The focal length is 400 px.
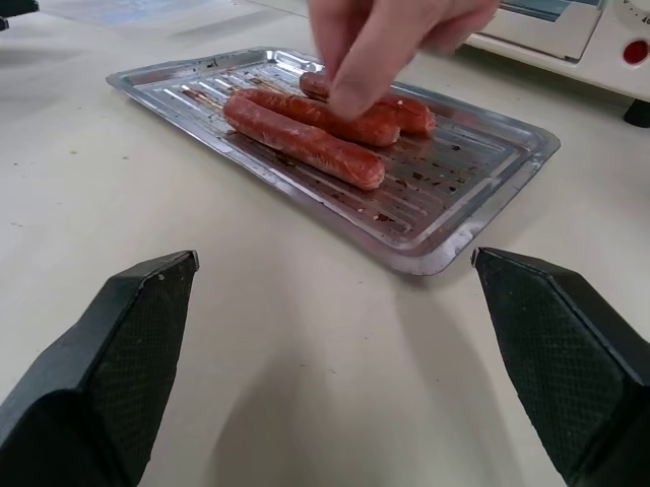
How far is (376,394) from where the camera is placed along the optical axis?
108mm

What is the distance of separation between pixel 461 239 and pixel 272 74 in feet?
0.66

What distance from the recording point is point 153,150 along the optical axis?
201mm

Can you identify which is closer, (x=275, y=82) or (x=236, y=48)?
(x=275, y=82)

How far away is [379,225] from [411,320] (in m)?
0.05

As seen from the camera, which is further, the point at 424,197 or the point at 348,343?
the point at 424,197

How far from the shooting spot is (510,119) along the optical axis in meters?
0.22

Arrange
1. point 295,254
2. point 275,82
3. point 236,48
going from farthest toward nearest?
point 236,48
point 275,82
point 295,254

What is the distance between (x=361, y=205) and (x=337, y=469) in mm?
105

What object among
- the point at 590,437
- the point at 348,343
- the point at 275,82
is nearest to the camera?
the point at 590,437

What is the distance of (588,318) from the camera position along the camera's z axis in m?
0.06

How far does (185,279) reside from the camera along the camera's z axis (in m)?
0.09

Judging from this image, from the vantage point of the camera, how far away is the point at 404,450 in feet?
0.32

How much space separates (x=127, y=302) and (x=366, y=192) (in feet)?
0.42

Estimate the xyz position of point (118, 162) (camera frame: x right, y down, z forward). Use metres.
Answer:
(-0.096, -0.038, 0.191)

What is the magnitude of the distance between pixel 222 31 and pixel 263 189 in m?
0.28

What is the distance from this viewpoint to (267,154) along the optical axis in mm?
200

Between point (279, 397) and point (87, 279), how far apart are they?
78 mm

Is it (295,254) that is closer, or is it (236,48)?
(295,254)

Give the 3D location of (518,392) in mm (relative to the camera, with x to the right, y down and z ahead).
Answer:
(42, 32, 83)

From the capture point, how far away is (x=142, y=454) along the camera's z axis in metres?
0.07

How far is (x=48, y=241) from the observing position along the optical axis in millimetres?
147

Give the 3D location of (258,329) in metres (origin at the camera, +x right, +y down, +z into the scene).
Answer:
(-0.018, 0.027, 0.122)
